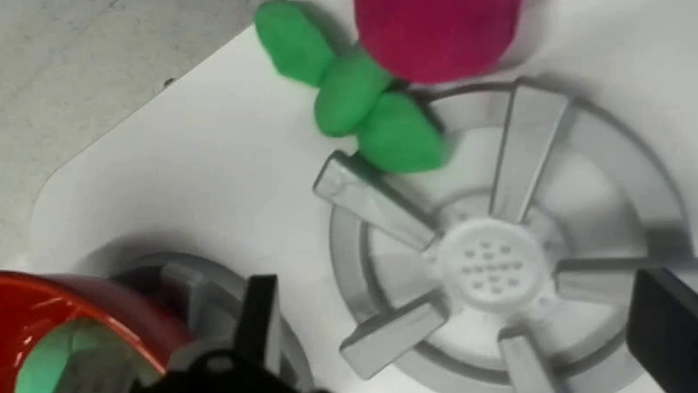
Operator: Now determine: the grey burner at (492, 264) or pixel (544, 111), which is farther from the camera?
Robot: the grey burner at (492, 264)
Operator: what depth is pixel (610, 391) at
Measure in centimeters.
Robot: 24.2 centimeters
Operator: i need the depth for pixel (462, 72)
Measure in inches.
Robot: 8.0 inches
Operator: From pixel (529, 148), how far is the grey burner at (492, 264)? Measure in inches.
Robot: 2.0 inches
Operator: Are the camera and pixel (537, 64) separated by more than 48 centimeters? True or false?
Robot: false
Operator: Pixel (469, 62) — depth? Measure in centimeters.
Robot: 20.2 centimeters
